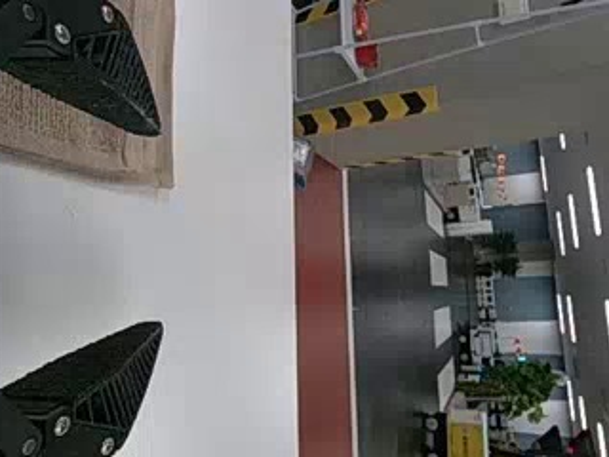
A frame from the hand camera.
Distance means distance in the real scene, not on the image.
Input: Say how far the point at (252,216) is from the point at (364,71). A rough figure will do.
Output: Straight line: 1.8 m.
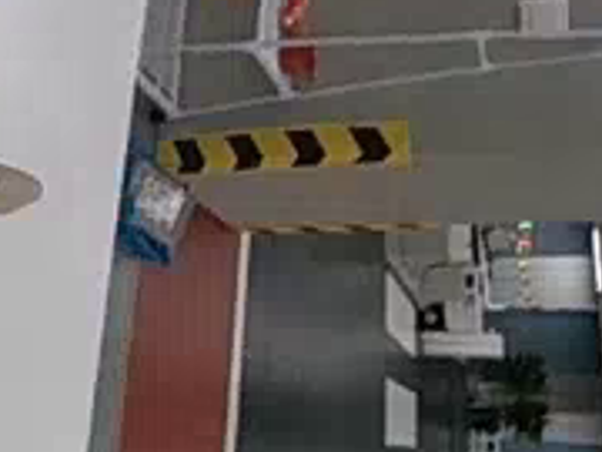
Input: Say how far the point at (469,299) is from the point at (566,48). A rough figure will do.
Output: Straight line: 7.3 m.
